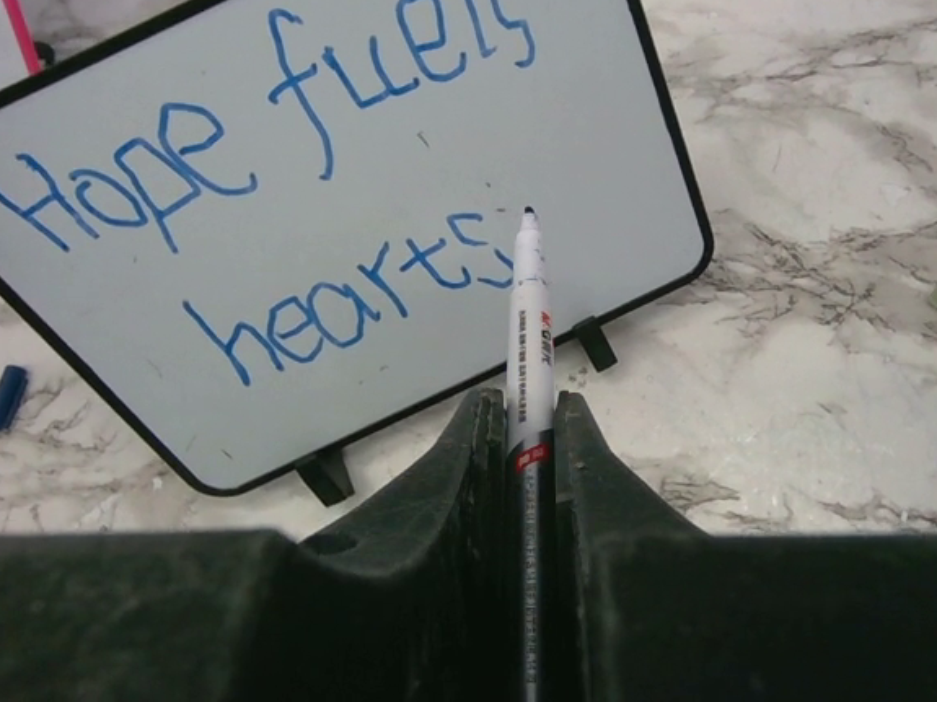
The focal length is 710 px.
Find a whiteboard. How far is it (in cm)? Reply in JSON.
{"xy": [232, 197], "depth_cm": 29.9}
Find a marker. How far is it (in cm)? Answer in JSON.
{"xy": [533, 429], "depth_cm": 11.3}
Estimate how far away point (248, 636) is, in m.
0.03
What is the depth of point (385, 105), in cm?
29.3
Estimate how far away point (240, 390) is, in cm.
34.4
